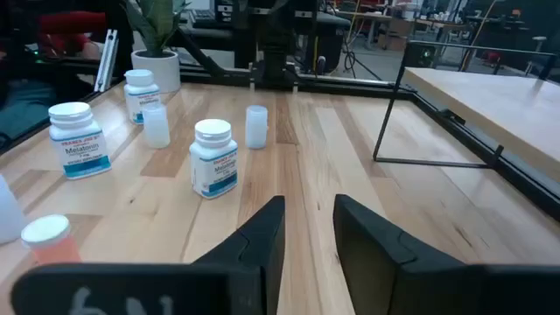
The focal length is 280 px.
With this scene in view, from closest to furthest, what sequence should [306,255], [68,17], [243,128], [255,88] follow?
[306,255], [243,128], [255,88], [68,17]

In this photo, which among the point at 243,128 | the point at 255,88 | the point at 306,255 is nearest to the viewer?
the point at 306,255

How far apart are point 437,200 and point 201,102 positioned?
18.34 inches

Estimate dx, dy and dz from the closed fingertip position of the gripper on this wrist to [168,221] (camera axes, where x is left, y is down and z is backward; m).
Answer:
(0.124, 0.042, -0.169)

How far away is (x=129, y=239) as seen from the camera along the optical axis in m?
0.26

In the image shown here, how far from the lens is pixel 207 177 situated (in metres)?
0.32

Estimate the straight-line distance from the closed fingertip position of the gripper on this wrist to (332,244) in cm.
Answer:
18.0

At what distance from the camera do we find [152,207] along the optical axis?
29.3 cm

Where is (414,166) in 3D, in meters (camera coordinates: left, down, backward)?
(-0.205, 0.010, -0.440)

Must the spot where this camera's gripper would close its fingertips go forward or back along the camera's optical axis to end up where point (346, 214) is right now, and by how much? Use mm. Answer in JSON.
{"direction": "back", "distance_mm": 21}

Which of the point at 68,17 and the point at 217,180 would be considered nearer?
the point at 217,180

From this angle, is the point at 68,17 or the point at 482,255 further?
the point at 68,17

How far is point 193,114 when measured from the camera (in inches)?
20.89

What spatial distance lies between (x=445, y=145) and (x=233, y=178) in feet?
1.40

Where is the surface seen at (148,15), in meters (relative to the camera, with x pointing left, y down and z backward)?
(0.302, -0.324, -0.626)

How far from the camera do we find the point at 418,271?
0.174 feet

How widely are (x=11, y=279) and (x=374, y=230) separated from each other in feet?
0.93

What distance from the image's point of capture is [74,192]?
0.30 m

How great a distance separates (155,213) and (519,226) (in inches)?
16.27

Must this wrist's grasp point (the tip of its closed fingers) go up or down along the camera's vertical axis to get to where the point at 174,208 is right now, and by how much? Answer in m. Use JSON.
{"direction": "down", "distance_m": 0.032}

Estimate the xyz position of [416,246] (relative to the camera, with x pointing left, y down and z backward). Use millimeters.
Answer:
(-31, 20, -66)

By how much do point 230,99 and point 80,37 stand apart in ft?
1.79

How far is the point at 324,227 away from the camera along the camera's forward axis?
292 millimetres

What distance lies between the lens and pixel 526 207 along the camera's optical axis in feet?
1.21

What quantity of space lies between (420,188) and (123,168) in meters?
0.38

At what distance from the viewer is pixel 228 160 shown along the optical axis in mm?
329

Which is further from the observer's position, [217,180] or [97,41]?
[97,41]
